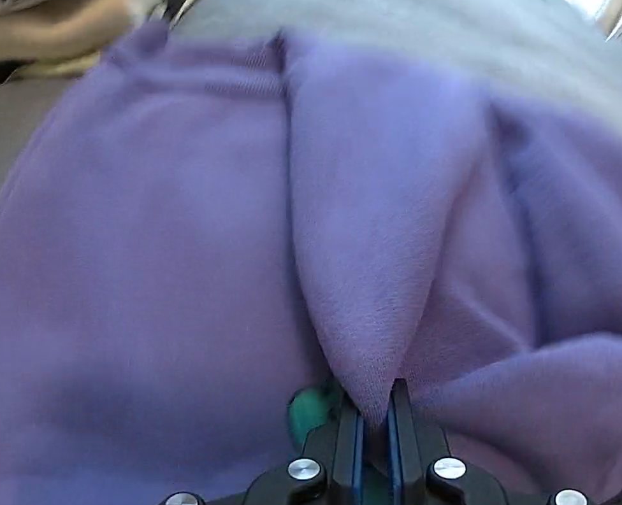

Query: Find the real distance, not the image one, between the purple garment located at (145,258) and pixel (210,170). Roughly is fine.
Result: around 5 centimeters
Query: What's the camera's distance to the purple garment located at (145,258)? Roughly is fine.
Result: around 14 centimeters
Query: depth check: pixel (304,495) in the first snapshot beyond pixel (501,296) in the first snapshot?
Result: no
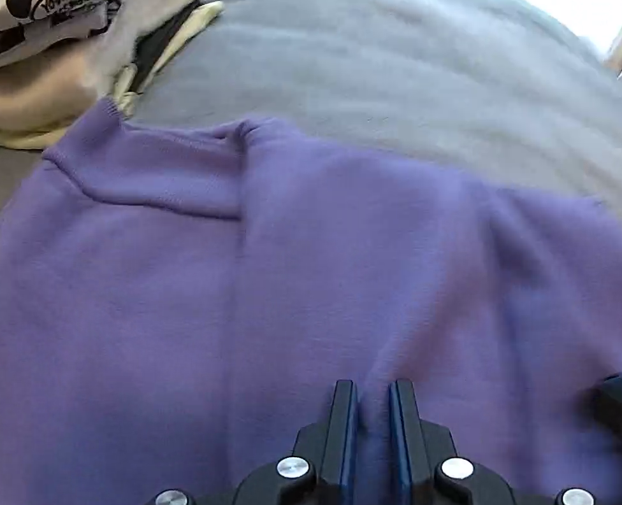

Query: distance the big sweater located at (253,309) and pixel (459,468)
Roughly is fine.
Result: around 9 centimeters
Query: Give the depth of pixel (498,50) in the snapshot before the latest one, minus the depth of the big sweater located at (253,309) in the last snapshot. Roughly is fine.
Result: 22 centimeters
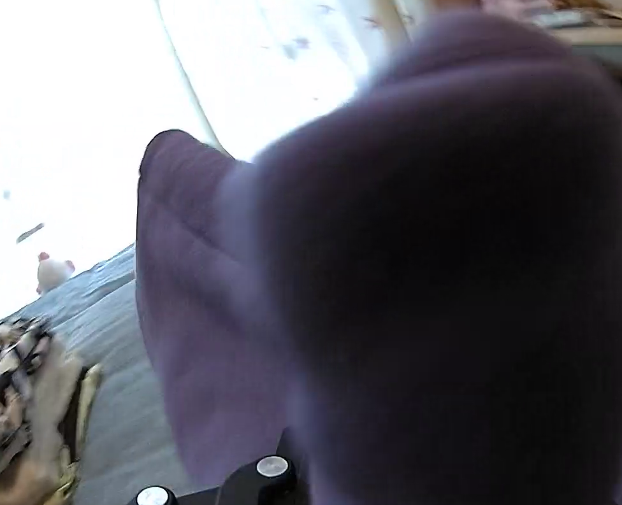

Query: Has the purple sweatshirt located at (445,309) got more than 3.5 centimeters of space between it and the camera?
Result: yes
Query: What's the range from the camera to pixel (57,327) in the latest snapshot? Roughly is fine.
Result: around 73 centimeters
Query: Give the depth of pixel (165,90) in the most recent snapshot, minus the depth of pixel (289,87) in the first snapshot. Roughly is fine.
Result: 88 centimeters
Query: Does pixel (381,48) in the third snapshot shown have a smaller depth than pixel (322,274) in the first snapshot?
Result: no
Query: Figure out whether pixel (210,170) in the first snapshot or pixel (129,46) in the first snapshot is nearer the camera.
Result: pixel (210,170) in the first snapshot
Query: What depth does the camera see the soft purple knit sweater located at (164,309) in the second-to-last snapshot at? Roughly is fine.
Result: around 14 centimeters
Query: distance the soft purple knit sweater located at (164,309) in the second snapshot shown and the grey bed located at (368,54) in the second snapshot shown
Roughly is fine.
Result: around 31 centimeters
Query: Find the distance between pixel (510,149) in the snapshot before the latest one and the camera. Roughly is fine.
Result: around 30 centimeters
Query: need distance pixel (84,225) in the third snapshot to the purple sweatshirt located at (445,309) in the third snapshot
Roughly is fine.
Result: around 134 centimeters
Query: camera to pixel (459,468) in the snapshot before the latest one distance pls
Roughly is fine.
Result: around 7 centimeters
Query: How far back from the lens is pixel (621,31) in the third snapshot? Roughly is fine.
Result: around 57 centimeters
